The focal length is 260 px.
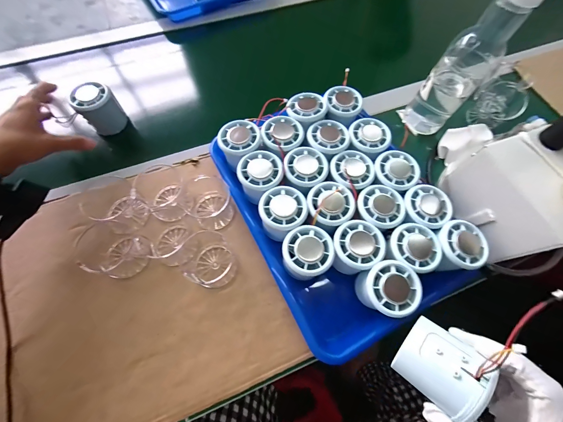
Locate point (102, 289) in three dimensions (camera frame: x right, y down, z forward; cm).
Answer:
(-21.9, 9.6, 31.3)

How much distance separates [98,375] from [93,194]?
0.758 ft

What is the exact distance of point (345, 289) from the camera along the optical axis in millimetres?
324

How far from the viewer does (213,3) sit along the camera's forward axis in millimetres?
533

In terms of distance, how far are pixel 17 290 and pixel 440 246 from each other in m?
0.504

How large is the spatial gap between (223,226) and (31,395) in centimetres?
26.7

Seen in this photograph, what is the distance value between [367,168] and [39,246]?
44.0 cm

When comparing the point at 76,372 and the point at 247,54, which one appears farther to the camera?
the point at 247,54

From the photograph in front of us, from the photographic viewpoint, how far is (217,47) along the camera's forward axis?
27.82 inches

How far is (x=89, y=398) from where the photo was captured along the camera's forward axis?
0.270m

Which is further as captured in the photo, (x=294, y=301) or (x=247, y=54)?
(x=247, y=54)

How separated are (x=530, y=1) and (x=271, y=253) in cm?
38.9

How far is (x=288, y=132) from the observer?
1.143 feet

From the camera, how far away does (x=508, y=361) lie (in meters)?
0.182

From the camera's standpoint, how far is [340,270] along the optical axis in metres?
0.329

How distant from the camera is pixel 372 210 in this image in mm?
310

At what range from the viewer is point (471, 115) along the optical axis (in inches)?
17.27

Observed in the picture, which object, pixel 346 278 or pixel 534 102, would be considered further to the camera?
pixel 534 102

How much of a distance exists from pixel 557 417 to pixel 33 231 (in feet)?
1.775

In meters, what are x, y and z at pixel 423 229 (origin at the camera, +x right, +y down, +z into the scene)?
(0.166, 0.022, 0.299)

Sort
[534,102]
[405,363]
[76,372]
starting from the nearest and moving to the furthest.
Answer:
1. [405,363]
2. [76,372]
3. [534,102]

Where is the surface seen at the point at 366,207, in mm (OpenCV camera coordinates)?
(104, -4, 311)

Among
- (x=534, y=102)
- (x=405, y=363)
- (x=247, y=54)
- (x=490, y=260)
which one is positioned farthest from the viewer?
(x=247, y=54)
